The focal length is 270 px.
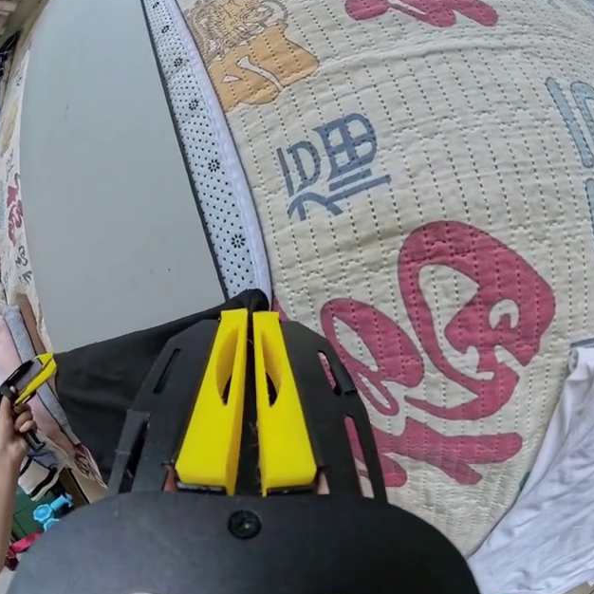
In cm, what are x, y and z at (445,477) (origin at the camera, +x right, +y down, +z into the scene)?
(17.8, 19.5, 23.7)

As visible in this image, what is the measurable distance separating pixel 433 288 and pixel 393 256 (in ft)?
0.14

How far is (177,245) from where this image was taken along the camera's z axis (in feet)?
0.91

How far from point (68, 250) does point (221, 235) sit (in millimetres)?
350

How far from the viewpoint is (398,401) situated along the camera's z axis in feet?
0.80

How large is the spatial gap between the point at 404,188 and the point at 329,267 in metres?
0.09

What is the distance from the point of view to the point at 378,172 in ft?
0.70

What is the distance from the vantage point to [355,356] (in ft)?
0.83

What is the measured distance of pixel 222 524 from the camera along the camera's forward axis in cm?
3.9

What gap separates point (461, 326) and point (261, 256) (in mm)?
193

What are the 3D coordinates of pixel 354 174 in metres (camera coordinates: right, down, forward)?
(0.052, -0.106, 0.221)

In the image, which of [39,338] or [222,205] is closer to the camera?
[222,205]

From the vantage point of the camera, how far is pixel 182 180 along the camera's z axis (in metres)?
0.26

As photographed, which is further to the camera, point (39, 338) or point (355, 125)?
point (39, 338)

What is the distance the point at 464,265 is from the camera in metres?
0.20

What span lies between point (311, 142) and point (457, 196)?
134 mm

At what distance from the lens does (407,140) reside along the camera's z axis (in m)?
0.20

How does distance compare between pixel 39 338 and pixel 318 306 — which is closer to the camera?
pixel 318 306

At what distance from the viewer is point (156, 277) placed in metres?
0.29

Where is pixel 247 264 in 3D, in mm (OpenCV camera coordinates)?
(-48, -33, 259)

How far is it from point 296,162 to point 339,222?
7.0cm
